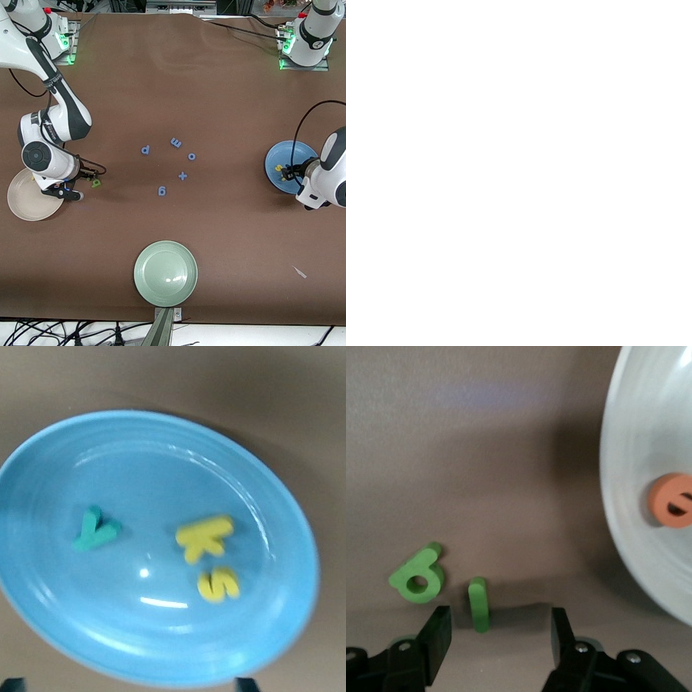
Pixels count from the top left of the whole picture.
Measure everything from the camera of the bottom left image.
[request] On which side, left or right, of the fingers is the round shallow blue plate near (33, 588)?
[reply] Left
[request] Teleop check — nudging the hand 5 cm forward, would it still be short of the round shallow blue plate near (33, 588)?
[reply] Yes
